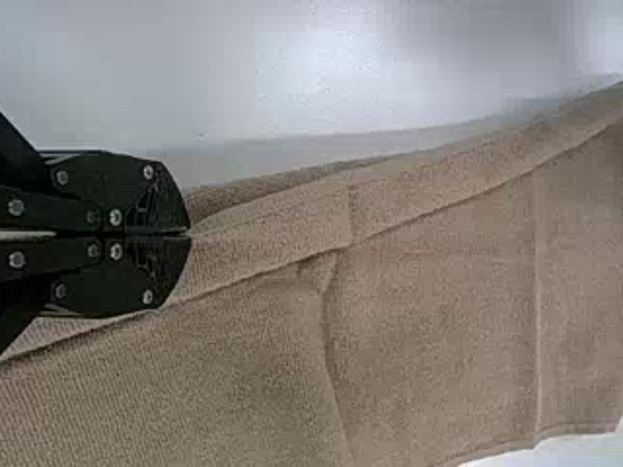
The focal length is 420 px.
Q1. distance pixel (119, 425) and pixel (567, 67)
Use millimetres. Leave out the unit.
A1. 432

Q2. distance pixel (501, 162) and pixel (312, 401)
Use millimetres. Leave out the unit.
A2. 222

Q3. distance pixel (602, 111) and pixel (474, 290)
Use millimetres. Leave out the unit.
A3. 204

Q4. Can you tell how far pixel (119, 425) is from the camera, in millimetres? Leave out the unit.
A4. 230

Q5. Which is nearer in depth, pixel (312, 401) or pixel (501, 162)?
A5. pixel (312, 401)

Q6. please estimate depth for pixel (474, 290)
Use millimetres. Leave out the unit.
A6. 321

